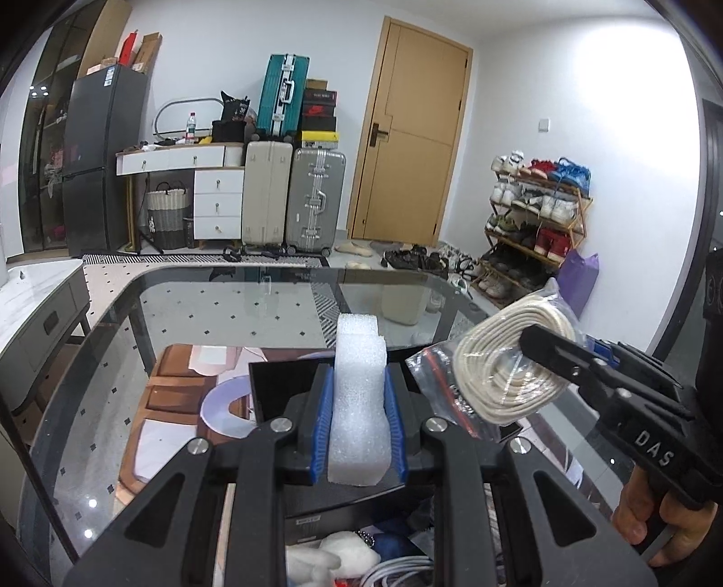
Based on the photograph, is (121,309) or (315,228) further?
(315,228)

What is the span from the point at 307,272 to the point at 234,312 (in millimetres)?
182

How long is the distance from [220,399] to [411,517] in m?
0.198

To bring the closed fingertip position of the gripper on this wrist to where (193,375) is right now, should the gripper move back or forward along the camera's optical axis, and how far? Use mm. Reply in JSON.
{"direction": "forward", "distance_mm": 116}

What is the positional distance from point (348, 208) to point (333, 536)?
93.10 inches

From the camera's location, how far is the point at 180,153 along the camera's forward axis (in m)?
1.305

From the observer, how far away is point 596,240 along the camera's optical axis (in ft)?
3.644

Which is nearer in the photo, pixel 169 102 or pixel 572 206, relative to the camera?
pixel 572 206

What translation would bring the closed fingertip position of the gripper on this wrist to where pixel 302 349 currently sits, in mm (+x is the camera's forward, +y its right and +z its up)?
(200, -70, -25)

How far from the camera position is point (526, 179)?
1.346 m

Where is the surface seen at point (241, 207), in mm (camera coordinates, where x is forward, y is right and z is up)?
(1631, -780, 606)

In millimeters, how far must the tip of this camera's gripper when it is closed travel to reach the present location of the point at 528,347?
94

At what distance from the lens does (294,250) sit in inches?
73.28

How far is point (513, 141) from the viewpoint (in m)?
1.646

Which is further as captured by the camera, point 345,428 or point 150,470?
point 150,470

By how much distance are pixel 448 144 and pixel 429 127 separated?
0.257 m

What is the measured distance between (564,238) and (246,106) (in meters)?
2.051

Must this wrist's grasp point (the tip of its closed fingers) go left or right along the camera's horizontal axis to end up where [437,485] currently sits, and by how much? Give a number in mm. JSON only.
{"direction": "right", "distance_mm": 21}

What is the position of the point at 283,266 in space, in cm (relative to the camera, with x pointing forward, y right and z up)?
(54.6, -15.5, 6.9)

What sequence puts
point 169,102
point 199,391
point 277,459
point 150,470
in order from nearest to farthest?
point 277,459 → point 150,470 → point 199,391 → point 169,102

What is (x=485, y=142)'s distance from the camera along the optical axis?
1.941m

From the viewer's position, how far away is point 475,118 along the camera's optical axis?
2.013 m

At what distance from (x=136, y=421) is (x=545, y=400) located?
316mm

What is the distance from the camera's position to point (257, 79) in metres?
1.478

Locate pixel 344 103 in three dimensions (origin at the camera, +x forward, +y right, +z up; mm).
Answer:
(1817, -126, 1580)

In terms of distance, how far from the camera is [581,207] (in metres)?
1.059

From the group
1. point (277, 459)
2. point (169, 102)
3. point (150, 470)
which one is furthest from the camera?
point (169, 102)
